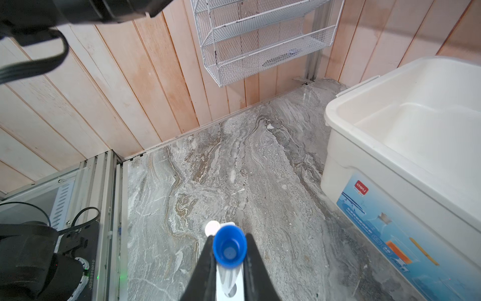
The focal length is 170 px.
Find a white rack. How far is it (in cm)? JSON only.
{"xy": [251, 34], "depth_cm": 46.9}
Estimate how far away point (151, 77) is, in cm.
44.7
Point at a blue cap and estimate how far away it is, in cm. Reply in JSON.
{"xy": [229, 247], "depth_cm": 8.0}
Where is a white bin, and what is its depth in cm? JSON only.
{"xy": [404, 121], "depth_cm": 31.5}
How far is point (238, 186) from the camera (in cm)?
36.5
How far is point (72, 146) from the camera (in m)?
0.465
